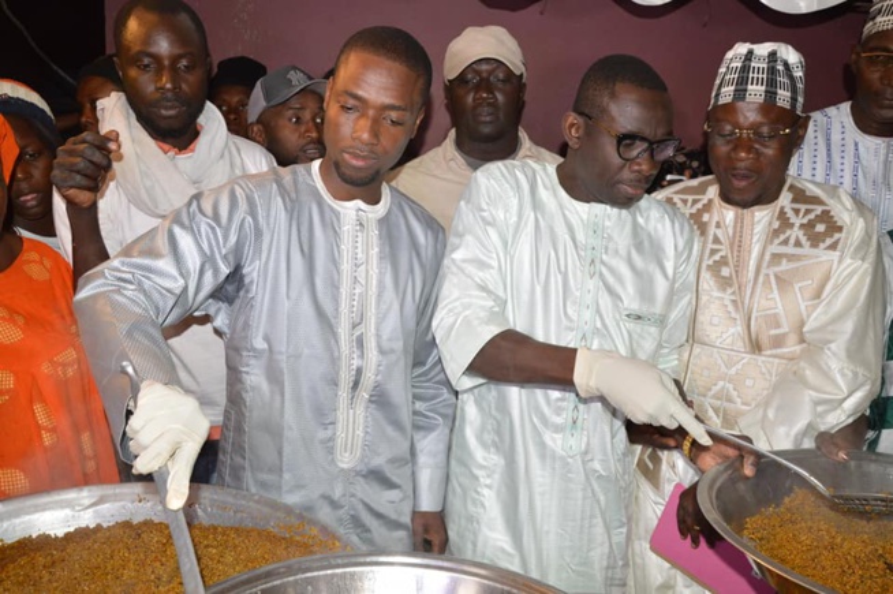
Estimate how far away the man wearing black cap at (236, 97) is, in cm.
356.8
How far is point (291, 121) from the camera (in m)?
3.023
